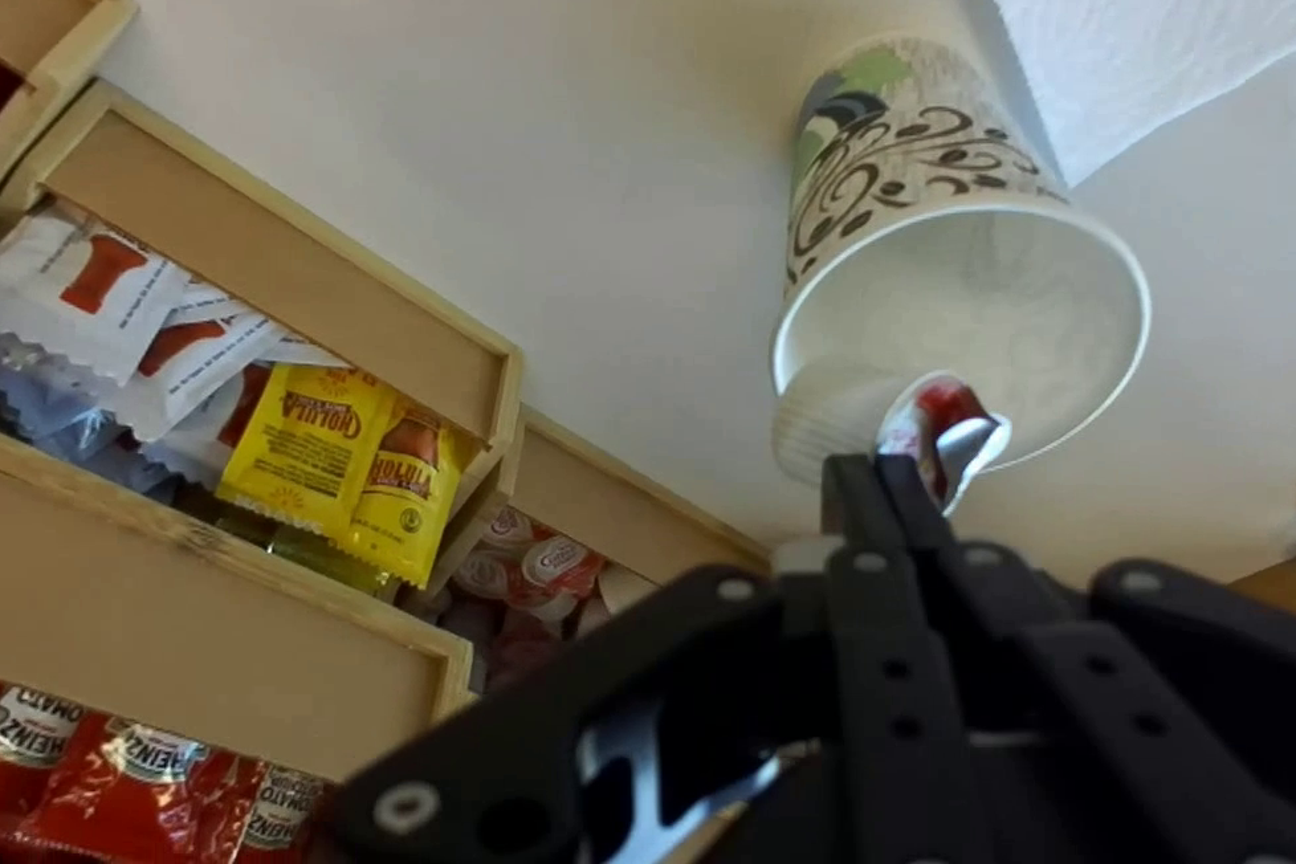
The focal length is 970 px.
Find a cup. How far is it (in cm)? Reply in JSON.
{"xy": [962, 278], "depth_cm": 29.9}
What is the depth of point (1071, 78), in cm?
29.9
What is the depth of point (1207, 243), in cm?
35.3
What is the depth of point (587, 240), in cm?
35.2
